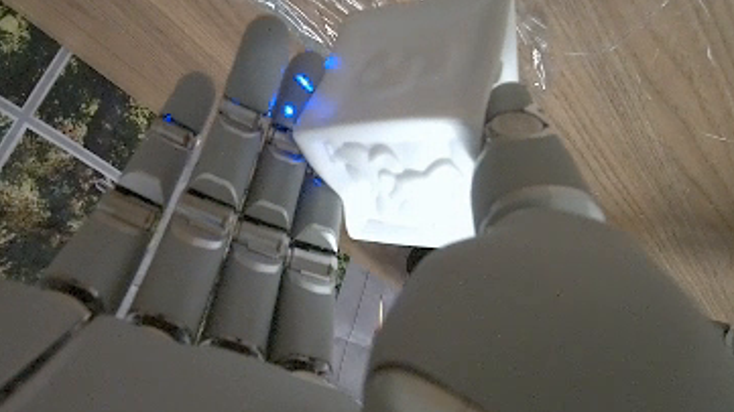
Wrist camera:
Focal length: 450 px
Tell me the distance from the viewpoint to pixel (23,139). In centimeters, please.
39.6 cm

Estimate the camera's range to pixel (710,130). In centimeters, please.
29.8 cm

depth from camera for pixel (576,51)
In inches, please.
10.8 in

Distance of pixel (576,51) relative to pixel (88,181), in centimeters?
43.5 cm

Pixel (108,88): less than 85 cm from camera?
yes

